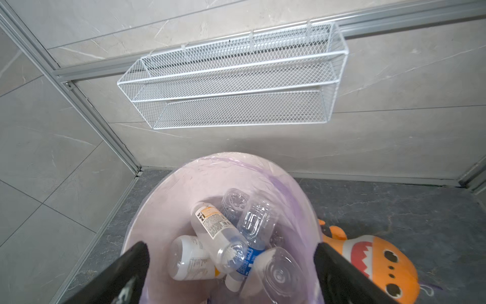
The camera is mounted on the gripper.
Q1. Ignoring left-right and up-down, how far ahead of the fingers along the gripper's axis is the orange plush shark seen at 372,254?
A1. about 0.151 metres

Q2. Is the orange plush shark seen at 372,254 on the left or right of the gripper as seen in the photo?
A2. right

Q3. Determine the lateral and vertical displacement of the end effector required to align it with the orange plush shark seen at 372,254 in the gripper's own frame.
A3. right: 0.282 metres, down: 0.236 metres

